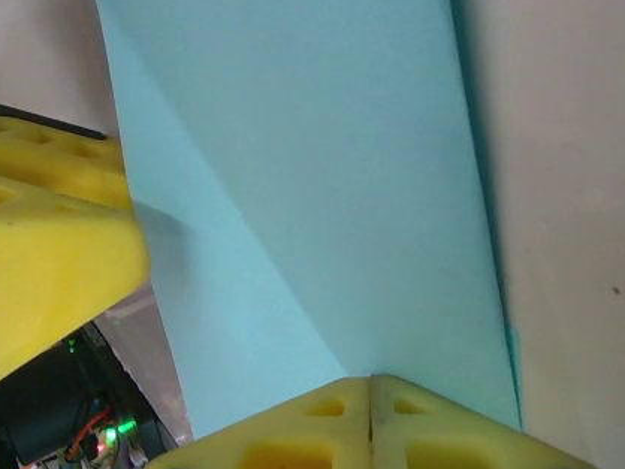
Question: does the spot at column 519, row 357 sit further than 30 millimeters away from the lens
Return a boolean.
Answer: true

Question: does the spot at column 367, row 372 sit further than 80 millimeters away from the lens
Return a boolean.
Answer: true

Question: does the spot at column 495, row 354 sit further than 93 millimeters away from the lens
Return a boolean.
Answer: false

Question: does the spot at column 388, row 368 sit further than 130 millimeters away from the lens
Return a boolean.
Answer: false

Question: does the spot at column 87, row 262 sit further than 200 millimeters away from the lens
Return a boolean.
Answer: false

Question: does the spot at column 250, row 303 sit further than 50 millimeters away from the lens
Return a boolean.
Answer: true

